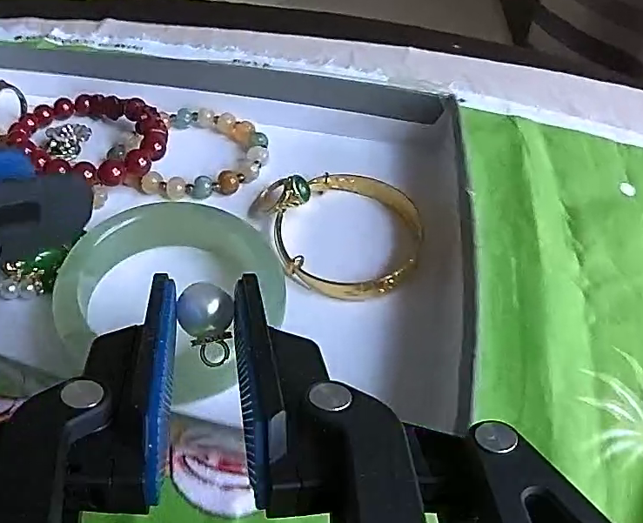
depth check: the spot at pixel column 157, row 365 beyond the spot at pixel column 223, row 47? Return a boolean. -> false
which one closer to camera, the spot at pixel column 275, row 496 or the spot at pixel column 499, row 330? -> the spot at pixel column 275, row 496
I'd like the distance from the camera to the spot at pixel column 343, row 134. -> 25.1 centimeters
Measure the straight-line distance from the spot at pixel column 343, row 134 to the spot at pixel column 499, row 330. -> 11.9 centimeters
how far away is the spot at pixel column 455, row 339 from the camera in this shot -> 16.5 centimeters
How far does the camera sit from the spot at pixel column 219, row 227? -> 18.6 centimeters
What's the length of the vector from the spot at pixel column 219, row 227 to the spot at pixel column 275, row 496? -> 12.6 centimeters
